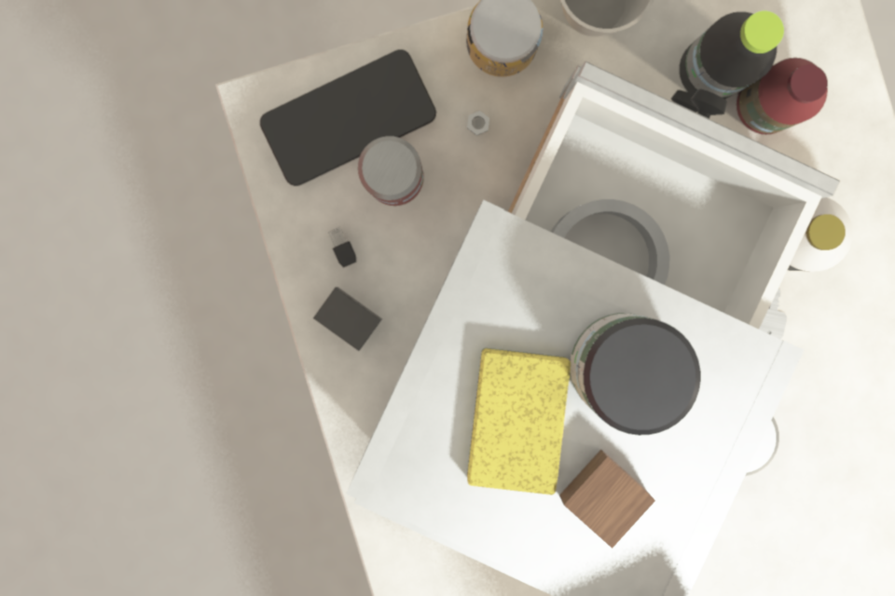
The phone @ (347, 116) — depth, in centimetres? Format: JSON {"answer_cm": 138}
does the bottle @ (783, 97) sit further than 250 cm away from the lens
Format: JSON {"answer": false}
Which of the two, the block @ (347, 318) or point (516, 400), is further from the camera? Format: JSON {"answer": "block @ (347, 318)"}
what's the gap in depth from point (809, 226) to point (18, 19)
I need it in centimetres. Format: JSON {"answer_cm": 100}
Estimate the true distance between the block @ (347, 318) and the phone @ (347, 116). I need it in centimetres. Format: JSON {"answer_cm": 18}
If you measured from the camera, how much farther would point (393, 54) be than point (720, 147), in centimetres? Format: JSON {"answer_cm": 29}
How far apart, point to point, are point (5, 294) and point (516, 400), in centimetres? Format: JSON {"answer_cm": 142}
